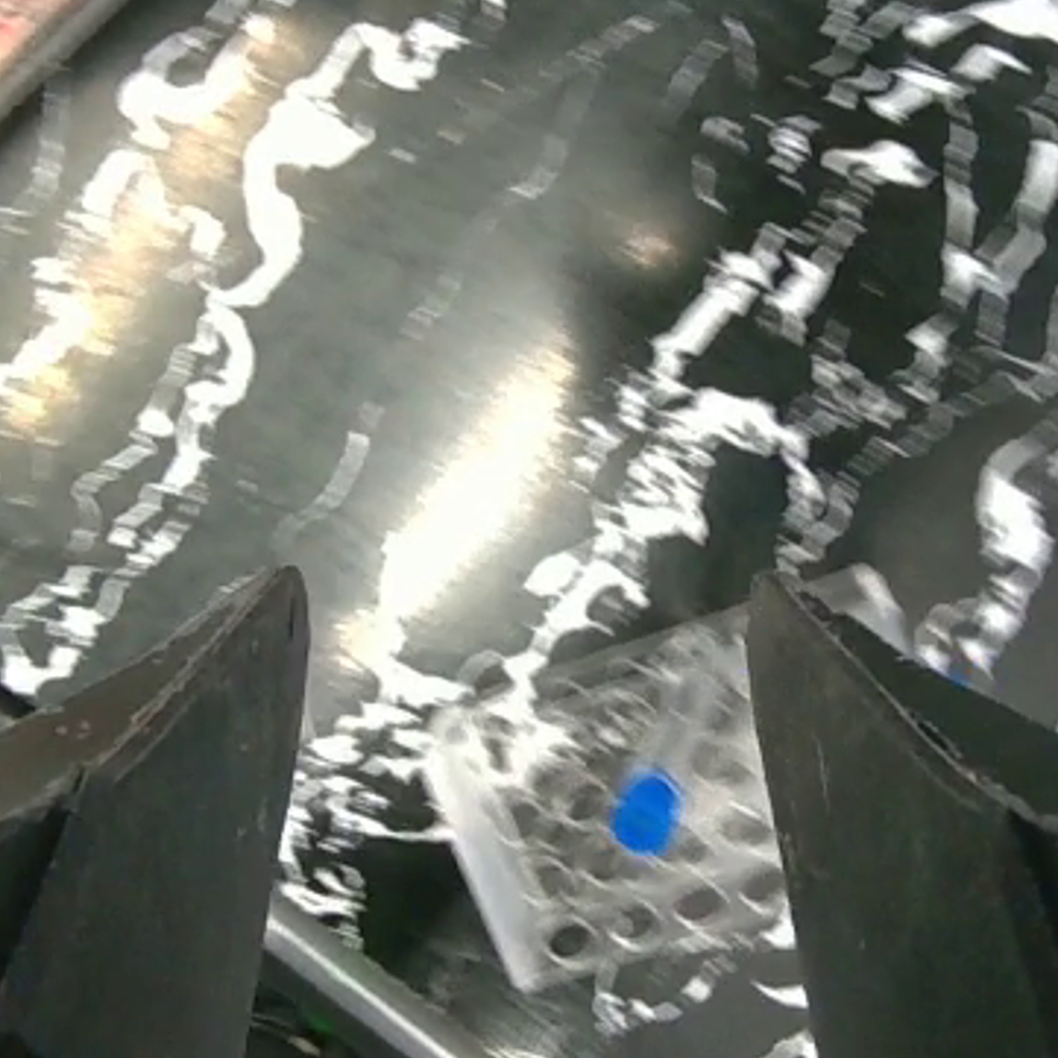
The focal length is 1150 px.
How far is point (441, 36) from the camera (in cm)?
30.7
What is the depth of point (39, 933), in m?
0.069
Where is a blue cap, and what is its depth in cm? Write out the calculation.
Pixel: (649, 807)
Edges: (635, 850), (661, 772)
Span in pixels = sqrt((661 - 635)^2 + (850 - 772)^2) = 82 px
True span ≈ 1.8 cm
Depth = focal length * true span / span in pixels = 1150 * 1.8 / 82 = 25.2 cm
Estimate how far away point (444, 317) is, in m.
0.322
